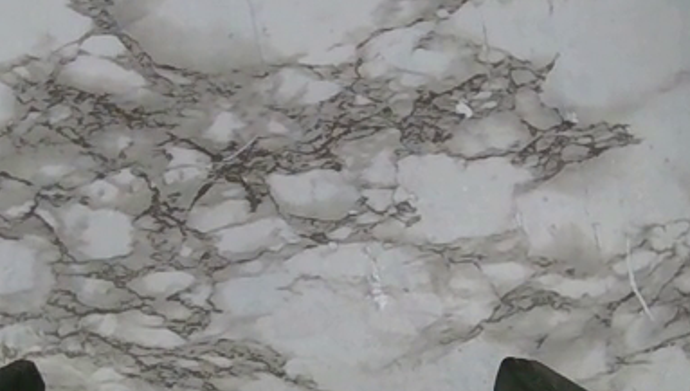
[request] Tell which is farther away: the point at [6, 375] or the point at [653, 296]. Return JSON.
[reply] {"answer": "point at [653, 296]"}
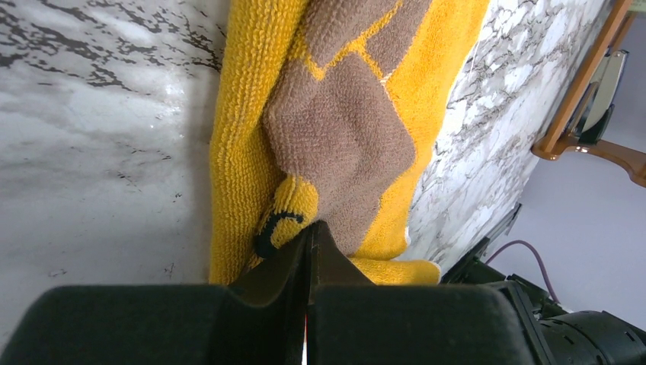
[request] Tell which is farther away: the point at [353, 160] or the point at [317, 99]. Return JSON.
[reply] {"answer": "point at [353, 160]"}
